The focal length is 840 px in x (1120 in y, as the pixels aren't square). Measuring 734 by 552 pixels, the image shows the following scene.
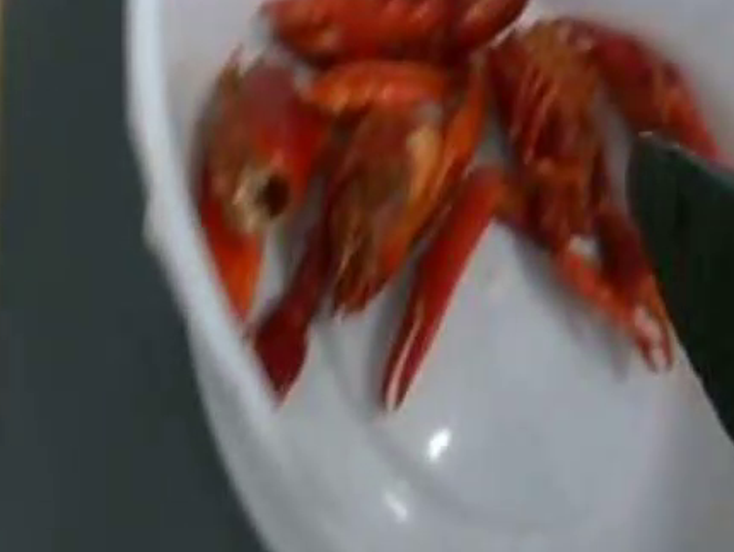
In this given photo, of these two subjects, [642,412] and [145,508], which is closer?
[145,508]

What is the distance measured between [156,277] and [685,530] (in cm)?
17.8

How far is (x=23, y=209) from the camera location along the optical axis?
0.817 ft

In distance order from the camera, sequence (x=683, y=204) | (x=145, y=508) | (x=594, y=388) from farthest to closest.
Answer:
(x=594, y=388), (x=145, y=508), (x=683, y=204)

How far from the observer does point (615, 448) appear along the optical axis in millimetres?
292

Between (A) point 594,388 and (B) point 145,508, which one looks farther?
(A) point 594,388

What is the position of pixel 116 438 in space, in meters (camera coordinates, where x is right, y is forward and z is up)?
(-0.072, 0.236, -0.035)

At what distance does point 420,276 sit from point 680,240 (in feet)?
0.524

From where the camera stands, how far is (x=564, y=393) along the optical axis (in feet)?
0.960

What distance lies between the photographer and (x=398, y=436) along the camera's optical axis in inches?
10.59

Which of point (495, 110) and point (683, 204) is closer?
point (683, 204)

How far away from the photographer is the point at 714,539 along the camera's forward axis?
0.942 ft

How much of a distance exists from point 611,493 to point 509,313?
0.052 metres

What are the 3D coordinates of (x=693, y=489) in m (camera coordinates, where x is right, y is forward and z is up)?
(0.103, 0.292, -0.050)

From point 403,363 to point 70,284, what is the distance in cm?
10.6

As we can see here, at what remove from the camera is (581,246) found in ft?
0.989

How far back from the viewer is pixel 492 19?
0.298m

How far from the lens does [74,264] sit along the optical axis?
249mm

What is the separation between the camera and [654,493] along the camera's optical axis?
0.953 ft

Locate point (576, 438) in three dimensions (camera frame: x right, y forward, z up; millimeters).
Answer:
(66, 289, -39)

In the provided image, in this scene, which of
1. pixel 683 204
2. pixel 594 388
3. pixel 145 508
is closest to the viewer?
pixel 683 204

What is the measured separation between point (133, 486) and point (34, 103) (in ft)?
0.337

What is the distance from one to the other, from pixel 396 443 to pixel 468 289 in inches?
1.93
